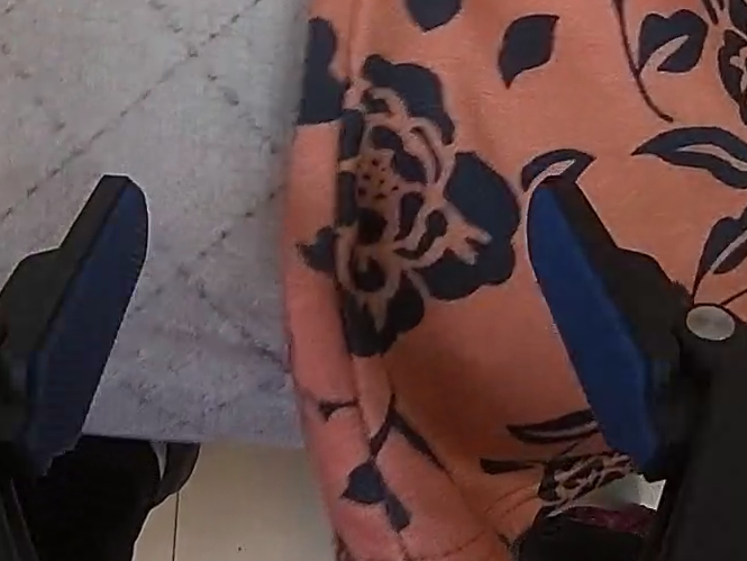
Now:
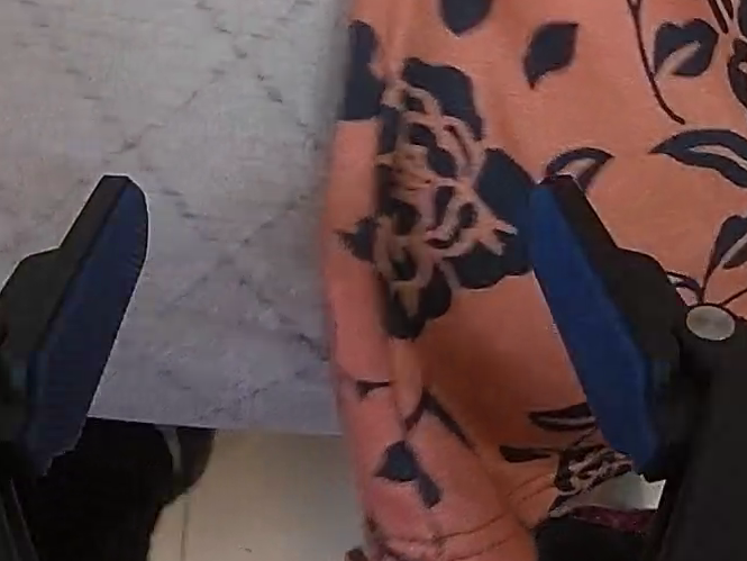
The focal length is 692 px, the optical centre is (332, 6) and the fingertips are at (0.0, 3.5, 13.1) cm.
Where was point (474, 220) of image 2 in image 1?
[445, 228]
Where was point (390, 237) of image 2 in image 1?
[352, 248]
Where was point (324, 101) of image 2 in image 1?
[281, 102]
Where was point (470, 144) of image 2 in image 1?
[439, 147]
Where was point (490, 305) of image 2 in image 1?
[464, 316]
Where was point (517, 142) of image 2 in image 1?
[491, 143]
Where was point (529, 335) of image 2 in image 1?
[509, 345]
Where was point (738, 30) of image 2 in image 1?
[729, 21]
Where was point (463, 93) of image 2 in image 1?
[431, 92]
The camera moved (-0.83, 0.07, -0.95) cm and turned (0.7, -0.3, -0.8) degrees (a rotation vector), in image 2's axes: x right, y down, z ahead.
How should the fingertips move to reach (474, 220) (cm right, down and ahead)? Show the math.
In image 1: (445, 228)
Lens distortion: too large to triangulate
Depth: about 14.9 cm
Right of the camera: about 3.2 cm
Down from the camera: about 4.9 cm
Offset = (right, down, depth) - fingertips = (3.2, 4.9, 14.9) - (0.0, 3.5, 13.1) = (3.2, 1.4, 1.8) cm
If I closed now, would that point be between the fingertips? maybe
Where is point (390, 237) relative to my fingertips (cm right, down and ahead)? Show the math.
In image 1: (352, 248)
Lens distortion: small
With the camera's turn undone = (352, 248) rotated by (-0.7, 0.3, 0.8) degrees = (352, 258)
Shift in x = 352 - 390 = -38 px
Pixels from centre = 352 - 332 = 20 px
Depth = (focal length * move right - pixels from centre * move ahead) / shift = (692 * (-0.83) - 20 * (-0.95)) / (-38) = (-574.36 - (-19)) / (-38) = -555.36 / (-38) = 14.6 cm
Right of the camera: about 1.3 cm
Down from the camera: about 5.1 cm
Offset = (right, down, depth) - fingertips = (1.3, 5.1, 14.6) - (0.0, 3.5, 13.1) = (1.3, 1.6, 1.5) cm
If I closed now, would that point be between the fingertips? no
